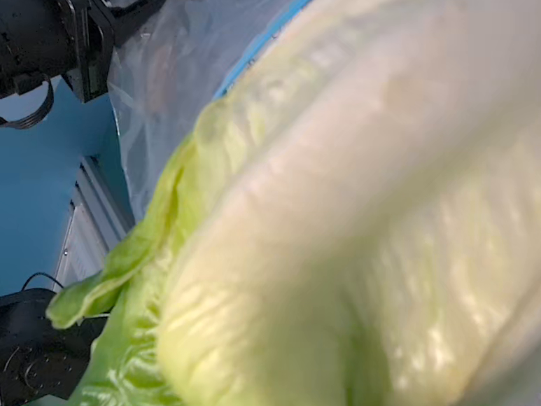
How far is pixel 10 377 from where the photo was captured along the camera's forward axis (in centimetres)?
36.7

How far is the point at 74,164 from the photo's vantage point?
0.718 meters

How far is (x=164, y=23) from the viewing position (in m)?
0.367

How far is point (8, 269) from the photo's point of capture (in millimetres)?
753

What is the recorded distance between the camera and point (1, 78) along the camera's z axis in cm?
29.5

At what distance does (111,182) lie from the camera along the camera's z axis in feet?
2.104

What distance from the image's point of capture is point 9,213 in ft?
2.316

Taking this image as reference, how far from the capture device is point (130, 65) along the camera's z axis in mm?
364

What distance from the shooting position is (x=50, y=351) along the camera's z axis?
37.9 centimetres
